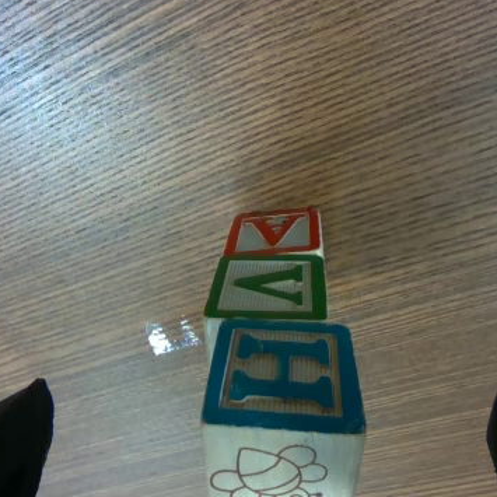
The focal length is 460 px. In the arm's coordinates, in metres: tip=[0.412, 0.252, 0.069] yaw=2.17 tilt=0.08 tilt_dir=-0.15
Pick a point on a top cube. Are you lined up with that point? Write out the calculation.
Top cube: pixel (282, 231)
Where the gripper would land: (269, 410)
Offset right in the image ~ 0.000 m
Offset up in the image ~ 0.012 m
Image right, in the arm's axes = (cos(yaw), sin(yaw)) = (cos(2.17), sin(2.17)) = (-0.564, 0.826)
Image up, in the arm's axes = (-sin(yaw), cos(yaw)) = (-0.826, -0.564)
Move = offset right * image right + offset up * image up = 0.000 * (-0.564, 0.826) + 0.012 * (-0.826, -0.564) = (-0.010, -0.007) m
Goal = tip + move = (0.412, 0.252) + (-0.010, -0.007) = (0.402, 0.245) m
Length of the move = sqrt((-0.010)**2 + (-0.007)**2) = 0.012 m
Lined up (within 0.02 m)? 0.012 < 0.02, so yes
